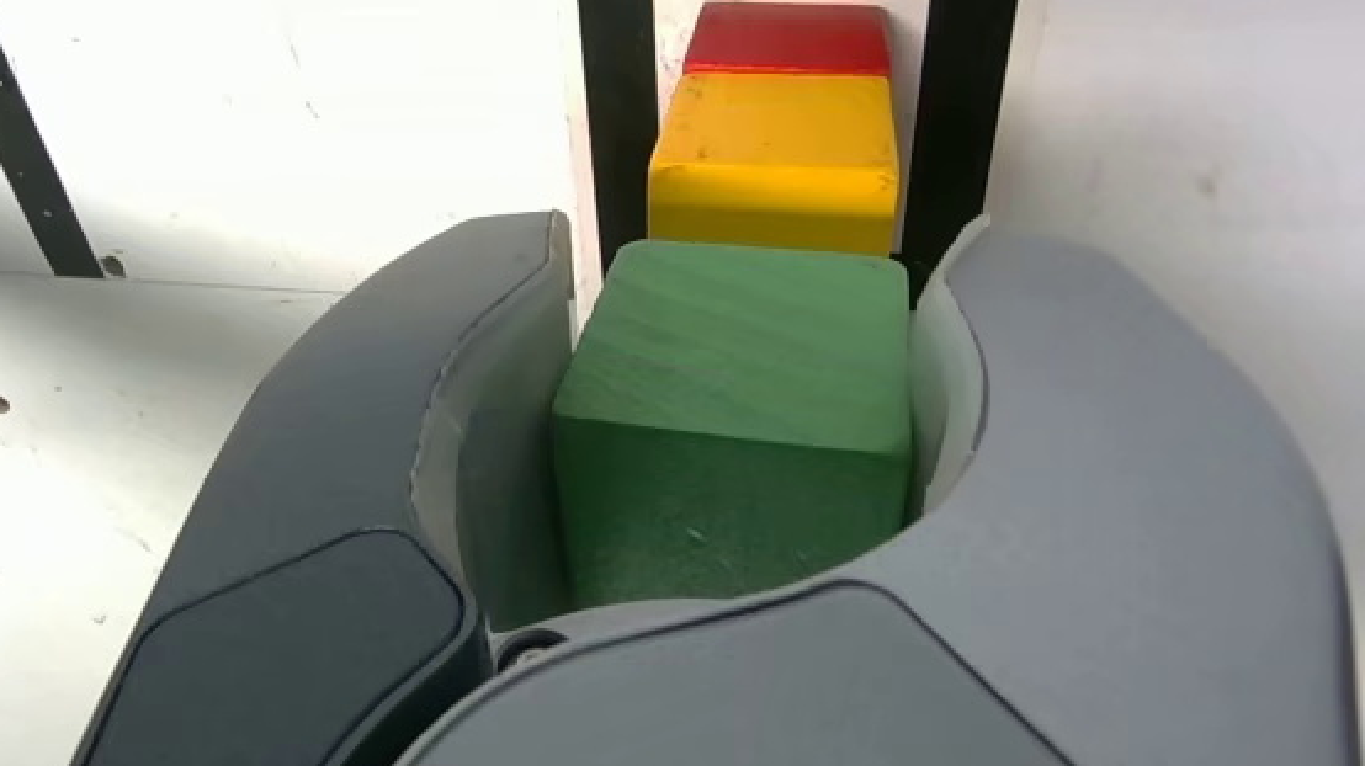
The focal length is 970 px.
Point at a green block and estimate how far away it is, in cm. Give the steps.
Location: (733, 402)
Endpoints: (554, 424), (907, 418)
Apparent size = √((907 − 554)² + (424 − 418)²) = 353 px
True size ≈ 3.8 cm
Distance from the camera = focal length × true size / apparent size = 970 × 3.8 / 353 = 10.4 cm
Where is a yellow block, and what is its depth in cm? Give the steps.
Location: (769, 161)
Endpoints: (656, 150), (896, 167)
Apparent size = √((896 − 656)² + (167 − 150)²) = 241 px
True size ≈ 4.0 cm
Distance from the camera = focal length × true size / apparent size = 970 × 4.0 / 241 = 16.1 cm
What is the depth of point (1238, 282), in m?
0.232
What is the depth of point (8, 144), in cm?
29.3
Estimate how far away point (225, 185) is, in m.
0.284
